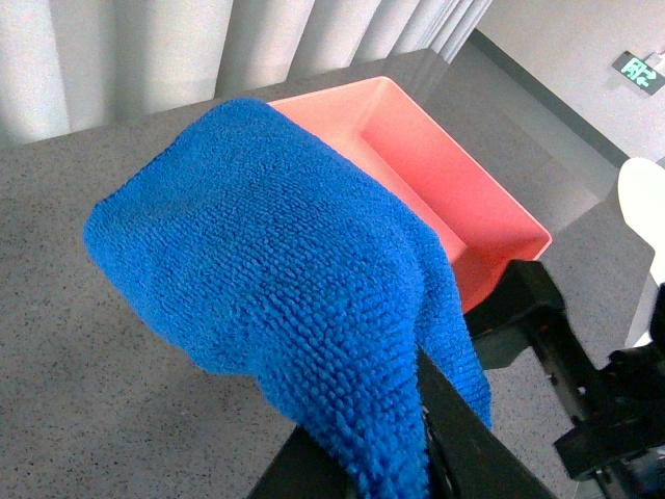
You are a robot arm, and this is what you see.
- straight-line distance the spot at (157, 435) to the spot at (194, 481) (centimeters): 4.8
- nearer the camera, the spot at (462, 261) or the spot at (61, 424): spot at (61, 424)
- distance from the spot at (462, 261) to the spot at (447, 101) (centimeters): 47.6
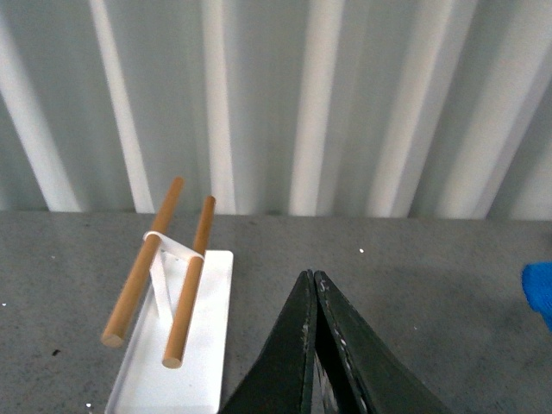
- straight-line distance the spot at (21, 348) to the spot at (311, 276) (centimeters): 44.5
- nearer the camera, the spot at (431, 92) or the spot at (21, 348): spot at (21, 348)
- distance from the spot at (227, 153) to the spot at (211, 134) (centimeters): 4.0
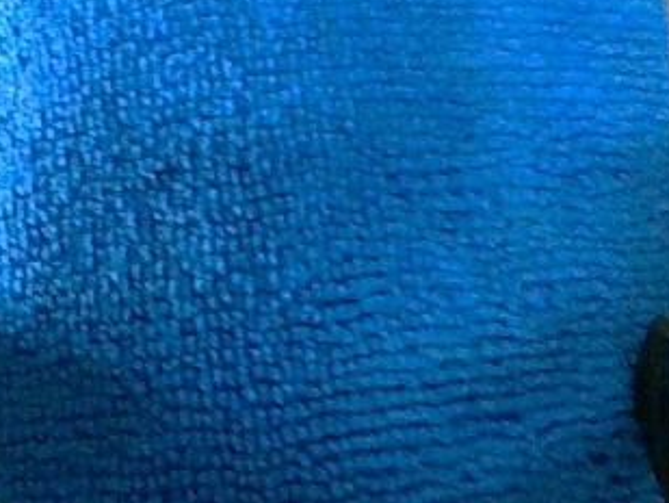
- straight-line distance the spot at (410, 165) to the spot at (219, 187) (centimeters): 2.2
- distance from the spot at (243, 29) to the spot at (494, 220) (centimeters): 3.6
